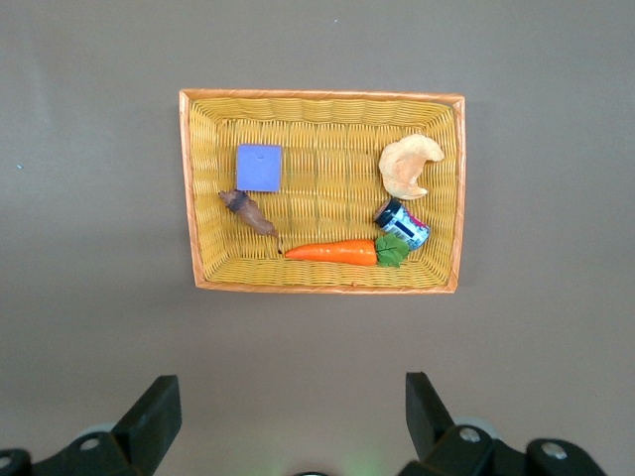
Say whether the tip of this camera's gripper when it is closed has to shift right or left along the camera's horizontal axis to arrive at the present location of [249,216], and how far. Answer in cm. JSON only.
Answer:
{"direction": "left", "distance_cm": 9.1}

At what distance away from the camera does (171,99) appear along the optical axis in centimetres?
58.3

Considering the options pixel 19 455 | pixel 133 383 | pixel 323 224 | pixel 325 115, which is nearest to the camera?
pixel 19 455

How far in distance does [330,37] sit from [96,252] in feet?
1.651

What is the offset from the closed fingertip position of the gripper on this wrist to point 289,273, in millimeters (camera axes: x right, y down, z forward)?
(-36, -8, 429)

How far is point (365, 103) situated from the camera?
0.529 metres

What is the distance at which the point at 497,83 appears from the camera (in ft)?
1.897

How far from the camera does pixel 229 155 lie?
588 mm

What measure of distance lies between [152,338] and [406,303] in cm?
43.4

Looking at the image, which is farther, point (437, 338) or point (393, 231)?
point (437, 338)

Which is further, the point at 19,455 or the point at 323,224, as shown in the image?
the point at 323,224

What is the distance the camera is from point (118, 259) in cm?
62.7

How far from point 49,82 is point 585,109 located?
822 mm

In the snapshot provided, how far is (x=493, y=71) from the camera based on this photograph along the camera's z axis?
0.575 meters

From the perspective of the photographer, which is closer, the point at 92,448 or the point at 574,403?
the point at 92,448

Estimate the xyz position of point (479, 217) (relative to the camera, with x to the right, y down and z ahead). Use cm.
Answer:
(25.7, -3.5, 61.4)

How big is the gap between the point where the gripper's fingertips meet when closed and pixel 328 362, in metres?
0.517

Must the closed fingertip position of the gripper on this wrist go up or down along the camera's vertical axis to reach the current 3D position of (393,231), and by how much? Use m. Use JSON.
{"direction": "up", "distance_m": 0.072}

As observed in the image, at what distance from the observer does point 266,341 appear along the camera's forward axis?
25.65 inches

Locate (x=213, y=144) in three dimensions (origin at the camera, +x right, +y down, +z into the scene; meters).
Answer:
(-0.159, -0.143, 0.576)

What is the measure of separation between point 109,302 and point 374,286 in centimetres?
44.1

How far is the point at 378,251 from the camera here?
0.592 m

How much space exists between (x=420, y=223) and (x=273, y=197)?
22.9 centimetres

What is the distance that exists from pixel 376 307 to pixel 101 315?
0.463 meters

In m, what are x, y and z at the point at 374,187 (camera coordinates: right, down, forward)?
(0.086, -0.081, 0.603)

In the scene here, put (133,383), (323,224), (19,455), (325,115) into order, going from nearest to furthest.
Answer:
(19,455) → (325,115) → (323,224) → (133,383)

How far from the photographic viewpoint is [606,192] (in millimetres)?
607
